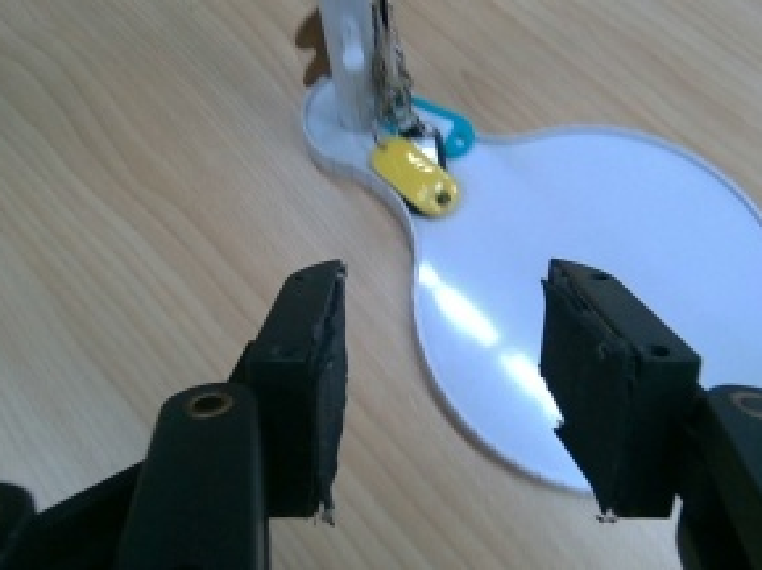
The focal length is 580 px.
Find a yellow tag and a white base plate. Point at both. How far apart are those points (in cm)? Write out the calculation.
Yellow tag: pixel (415, 178), depth ≈ 26.6 cm
White base plate: pixel (657, 246), depth ≈ 26.1 cm
Gap in the image plane ≈ 11.5 cm
Depth gap = 26.6 - 26.1 = 0.5 cm
Straight-line distance = √(gap in the image plane² + depth gap²) = √(11.5² + 0.5²) = 11.5 cm
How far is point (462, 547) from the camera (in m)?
0.231
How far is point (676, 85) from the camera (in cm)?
30.2
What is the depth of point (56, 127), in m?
0.305
